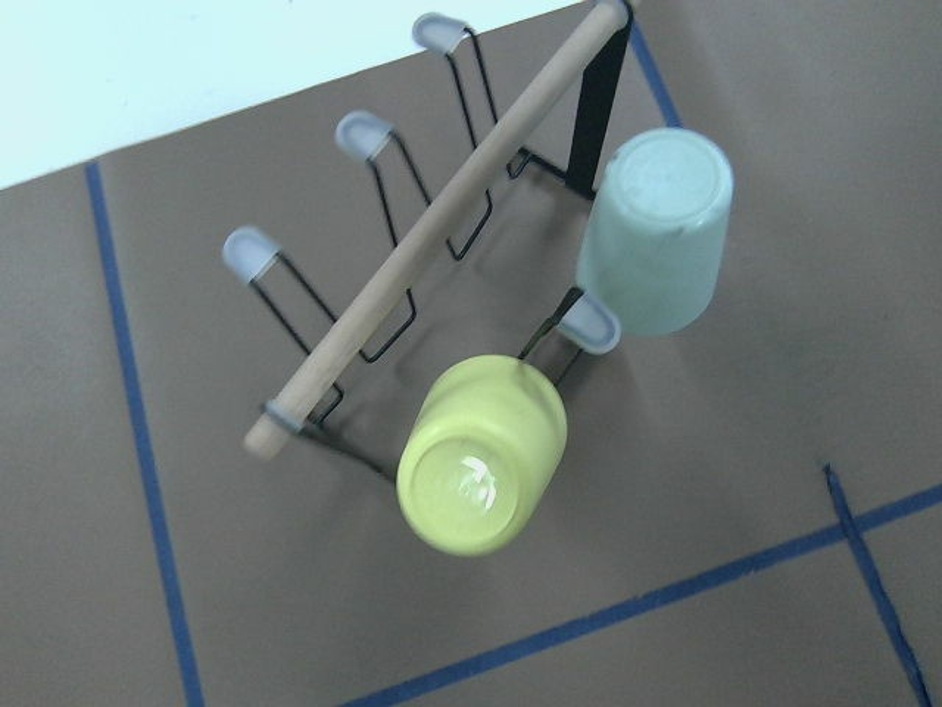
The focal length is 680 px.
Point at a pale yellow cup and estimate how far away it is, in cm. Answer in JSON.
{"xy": [480, 454], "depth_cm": 27.2}
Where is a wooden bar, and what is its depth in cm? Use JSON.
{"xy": [440, 220], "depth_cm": 27.8}
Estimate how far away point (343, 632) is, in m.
0.408
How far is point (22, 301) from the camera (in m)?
0.464
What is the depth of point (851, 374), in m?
0.433
